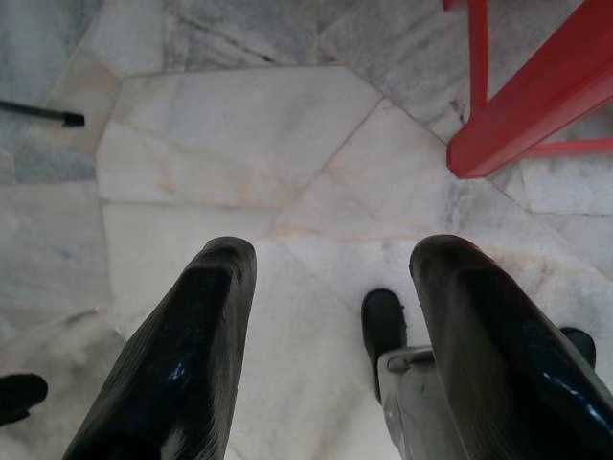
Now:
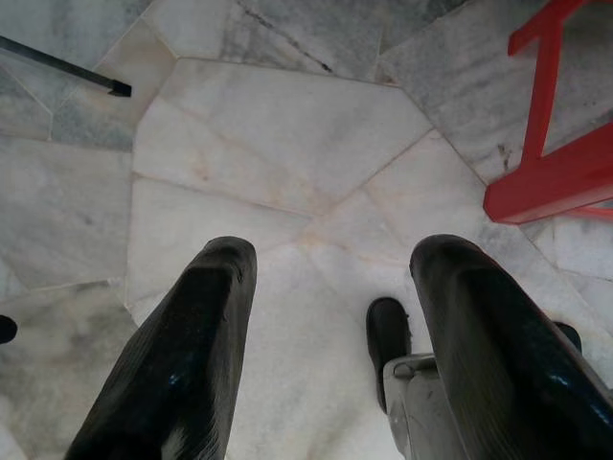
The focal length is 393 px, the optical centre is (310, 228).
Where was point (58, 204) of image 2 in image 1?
[35, 244]
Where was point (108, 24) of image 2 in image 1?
[50, 59]
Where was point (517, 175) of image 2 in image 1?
[472, 127]
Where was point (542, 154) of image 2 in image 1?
[487, 102]
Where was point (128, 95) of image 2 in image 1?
[82, 124]
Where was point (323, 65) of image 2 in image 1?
[264, 57]
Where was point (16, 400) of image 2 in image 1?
[30, 441]
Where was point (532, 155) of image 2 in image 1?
[479, 105]
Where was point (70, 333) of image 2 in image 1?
[69, 366]
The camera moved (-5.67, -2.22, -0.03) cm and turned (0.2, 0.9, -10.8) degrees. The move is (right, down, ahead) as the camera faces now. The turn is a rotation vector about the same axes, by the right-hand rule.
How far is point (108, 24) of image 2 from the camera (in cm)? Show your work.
In image 1: (50, 59)
Lens distortion: small
Corrected for the turn = (50, 59) rotated by (-0.2, -0.9, 10.8) degrees = (78, 12)
Shift in x = 78 - 108 = -30 px
Pixels from centre = 78 - 310 = -232 px
Depth = (focal length * move right - pixels from centre * move ahead) / shift = (393 * (-5.67) - (-232) * (-0.03)) / (-30) = (-2228.31 - 6.96) / (-30) = -2235.27 / (-30) = 74.5 cm
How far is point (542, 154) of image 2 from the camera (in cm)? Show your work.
In image 1: (487, 102)
Lens distortion: small
Corrected for the turn = (487, 102) rotated by (-0.2, -0.9, 10.8) degrees = (500, 139)
Shift in x = 500 - 542 = -42 px
Pixels from centre = 500 - 310 = 190 px
Depth = (focal length * move right - pixels from centre * move ahead) / shift = (393 * (-5.67) - 190 * (-0.03)) / (-42) = (-2228.31 - (-5.7)) / (-42) = -2222.61 / (-42) = 52.9 cm
